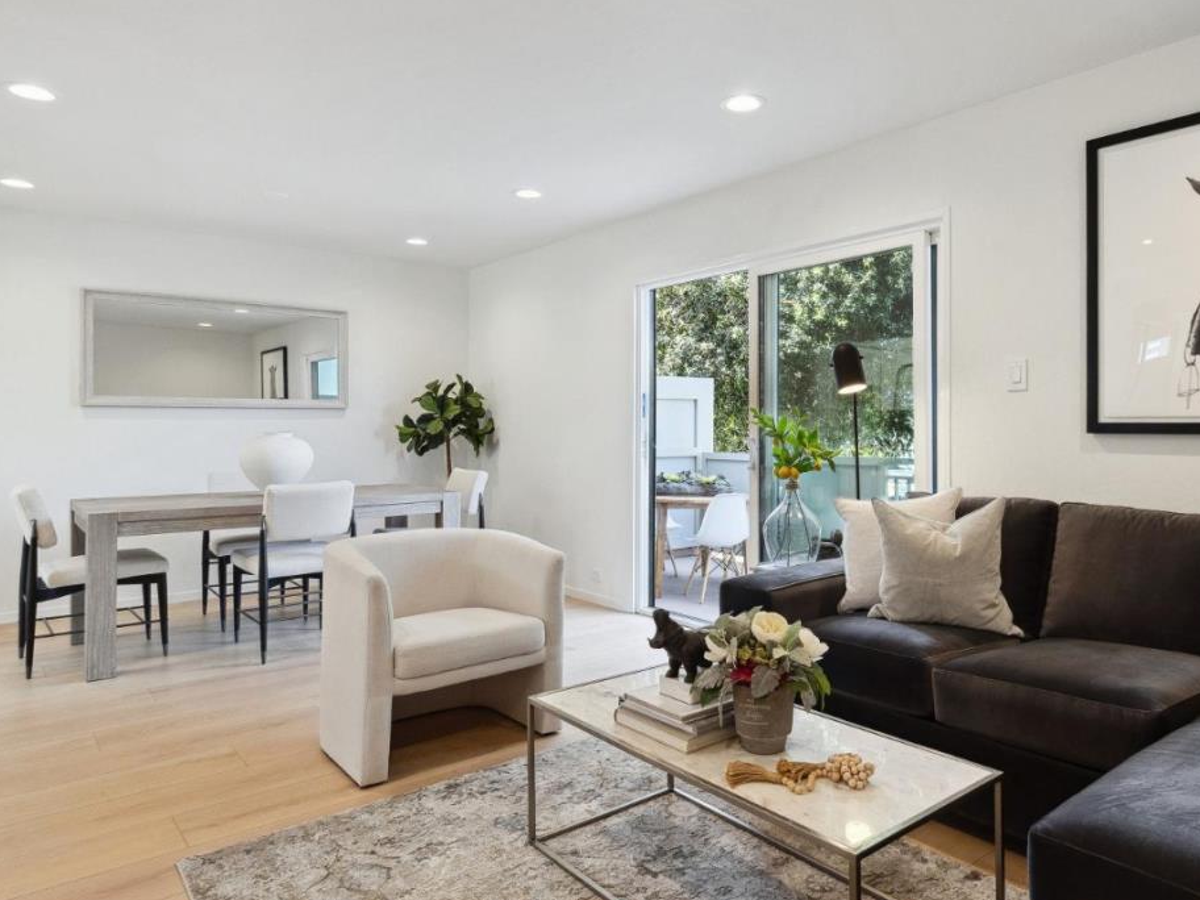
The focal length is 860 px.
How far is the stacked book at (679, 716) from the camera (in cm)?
205.1
